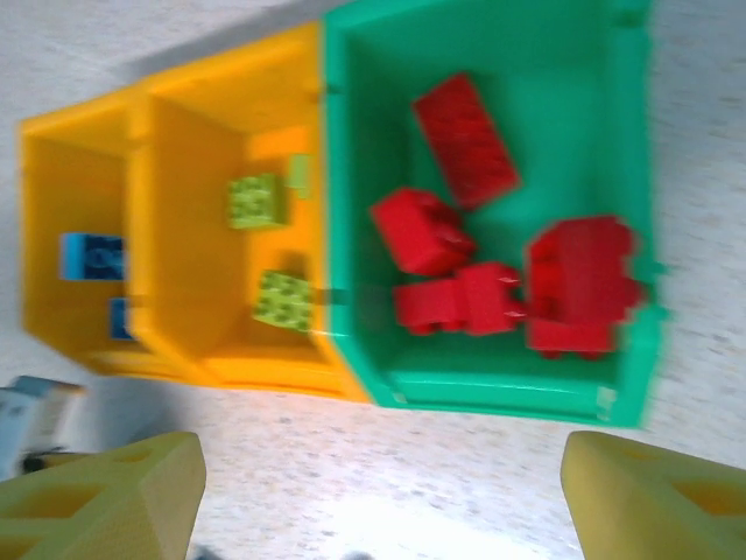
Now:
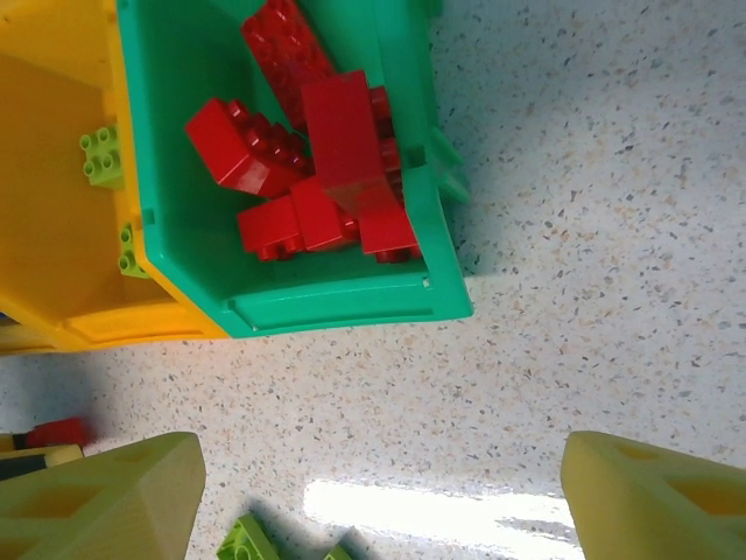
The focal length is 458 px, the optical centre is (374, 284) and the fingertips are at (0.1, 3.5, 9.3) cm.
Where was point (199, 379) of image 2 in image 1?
[315, 427]
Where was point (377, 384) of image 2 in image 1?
[510, 465]
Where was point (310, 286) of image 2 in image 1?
[477, 376]
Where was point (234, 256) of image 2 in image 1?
[390, 329]
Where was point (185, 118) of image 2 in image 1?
[370, 200]
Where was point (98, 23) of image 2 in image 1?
[275, 88]
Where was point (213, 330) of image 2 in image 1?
[360, 396]
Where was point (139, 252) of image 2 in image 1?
[319, 325]
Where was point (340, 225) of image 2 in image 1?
[503, 315]
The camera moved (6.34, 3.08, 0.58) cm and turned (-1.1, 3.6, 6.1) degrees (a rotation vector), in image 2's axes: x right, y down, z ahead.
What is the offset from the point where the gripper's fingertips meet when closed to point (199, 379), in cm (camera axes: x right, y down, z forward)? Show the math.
In image 1: (315, 427)
Lens distortion: small
Without the rotation = (315, 427) rotated by (1.1, -3.6, -6.1) degrees = (301, 426)
Parallax in x = 301 - 199 = 102 px
Pixels from centre = 301 - 374 = -73 px
Depth = (focal length * move right - pixels from centre * move ahead) / parallax = (458 * 6.34 - (-73) * 0.58) / 102 = (2903.72 - (-42.34)) / 102 = 2946.06 / 102 = 28.9 cm
Right of the camera = (x - centre x) * depth / focal length = (199 - 374) * 28.9 / 458 = -11.0 cm
Down from the camera = (y - centre y) * depth / focal length = (379 - 284) * 28.9 / 458 = 6.0 cm
Offset = (right, down, depth) - fingertips = (-11.0, 6.0, 28.9) - (0.1, 3.5, 9.3) = (-11.1, 2.5, 19.6) cm
Would the fingertips close on that exact spot? no
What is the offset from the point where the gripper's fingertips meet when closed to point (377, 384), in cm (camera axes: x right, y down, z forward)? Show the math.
In image 1: (510, 465)
Lens distortion: small
Without the rotation = (510, 465) rotated by (1.1, -3.6, -6.1) degrees = (496, 438)
Parallax in x = 496 - 377 = 119 px
Pixels from centre = 496 - 374 = 122 px
Depth = (focal length * move right - pixels from centre * move ahead) / parallax = (458 * 6.34 - 122 * 0.58) / 119 = (2903.72 - 70.76) / 119 = 2832.96 / 119 = 23.8 cm
Right of the camera = (x - centre x) * depth / focal length = (377 - 374) * 23.8 / 458 = 0.2 cm
Down from the camera = (y - centre y) * depth / focal length = (384 - 284) * 23.8 / 458 = 5.2 cm
Offset = (right, down, depth) - fingertips = (0.2, 5.2, 23.8) - (0.1, 3.5, 9.3) = (0.1, 1.7, 14.5) cm
Would the fingertips close on that exact spot? no
